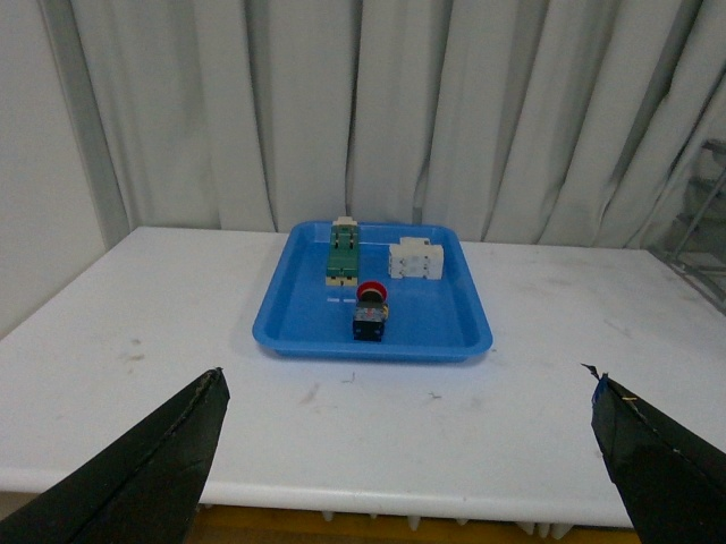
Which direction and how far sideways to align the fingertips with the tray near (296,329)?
8.7 cm to the left.

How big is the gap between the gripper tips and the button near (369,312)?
41.1 cm.

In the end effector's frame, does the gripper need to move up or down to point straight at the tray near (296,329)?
Down.

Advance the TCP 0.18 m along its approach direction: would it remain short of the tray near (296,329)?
Yes.

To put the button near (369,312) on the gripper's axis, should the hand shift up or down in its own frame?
Down.

